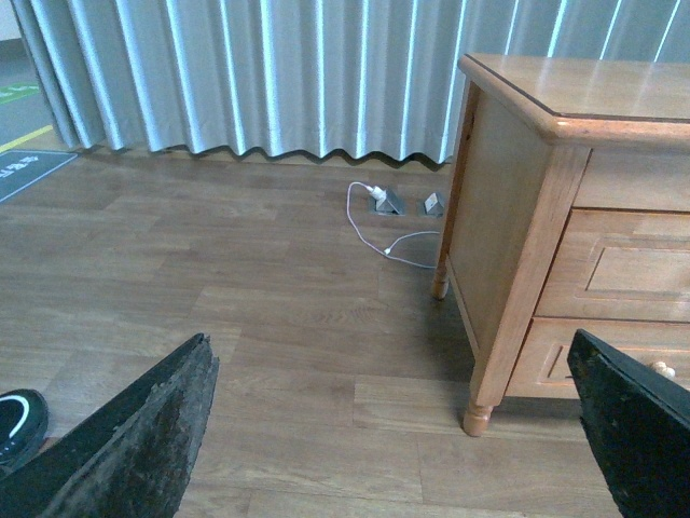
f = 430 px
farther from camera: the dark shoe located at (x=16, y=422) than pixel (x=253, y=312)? no
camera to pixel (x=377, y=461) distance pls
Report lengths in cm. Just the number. 66
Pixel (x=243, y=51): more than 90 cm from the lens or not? yes
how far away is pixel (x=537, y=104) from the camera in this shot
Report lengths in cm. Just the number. 43
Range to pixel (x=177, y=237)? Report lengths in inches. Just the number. 48
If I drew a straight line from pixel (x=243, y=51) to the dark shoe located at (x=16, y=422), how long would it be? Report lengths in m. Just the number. 1.30
